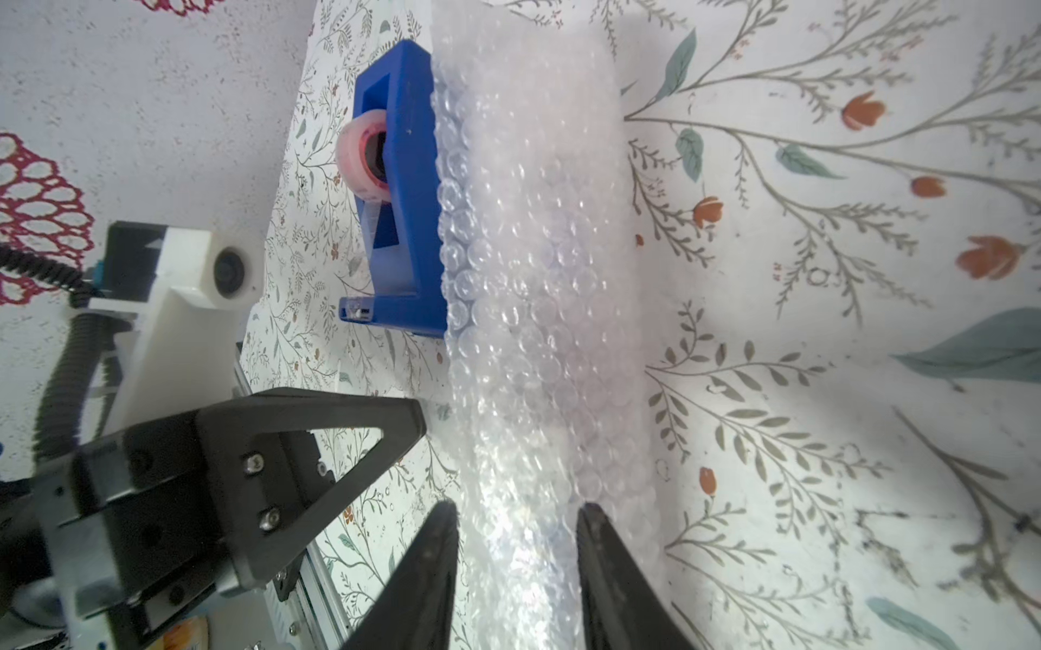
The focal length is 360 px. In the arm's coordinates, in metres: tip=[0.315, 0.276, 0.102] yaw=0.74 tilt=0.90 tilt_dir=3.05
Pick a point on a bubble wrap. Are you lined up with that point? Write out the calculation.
Bubble wrap: at (547, 441)
Spot straight below the gripper: (590, 493)
Gap right in the picture ≈ -0.011 m
Gap up in the picture ≈ 0.016 m
Picture right, in the arm's axes = (cos(yaw), sin(yaw)) = (cos(0.74), sin(0.74)) = (0.738, 0.674)
Picture up, in the arm's axes = (-sin(yaw), cos(yaw)) = (-0.674, 0.738)
Move = gap right × picture right + gap up × picture up = -0.011 × (0.738, 0.674) + 0.016 × (-0.674, 0.738) = (-0.019, 0.004) m
New position = tip + move = (0.315, 0.276) + (-0.019, 0.004) = (0.296, 0.280) m
Length of the move = √((-0.019)² + 0.004²) = 0.019 m
Lined up (within 0.02 m)? 0.019 < 0.02, so yes
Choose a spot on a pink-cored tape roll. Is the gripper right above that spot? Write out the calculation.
Pink-cored tape roll: at (366, 125)
Spot straight below the gripper: (590, 493)
Gap right in the picture ≈ -0.115 m
Gap up in the picture ≈ 0.162 m
Picture right, in the arm's axes = (cos(yaw), sin(yaw)) = (cos(0.74), sin(0.74)) = (0.738, 0.674)
Picture up, in the arm's axes = (-sin(yaw), cos(yaw)) = (-0.674, 0.738)
Move = gap right × picture right + gap up × picture up = -0.115 × (0.738, 0.674) + 0.162 × (-0.674, 0.738) = (-0.194, 0.042) m
New position = tip + move = (0.315, 0.276) + (-0.194, 0.042) = (0.121, 0.318) m
Length of the move = √((-0.194)² + 0.042²) = 0.198 m
Lined up (within 0.02 m)? 0.198 ≥ 0.02, so no
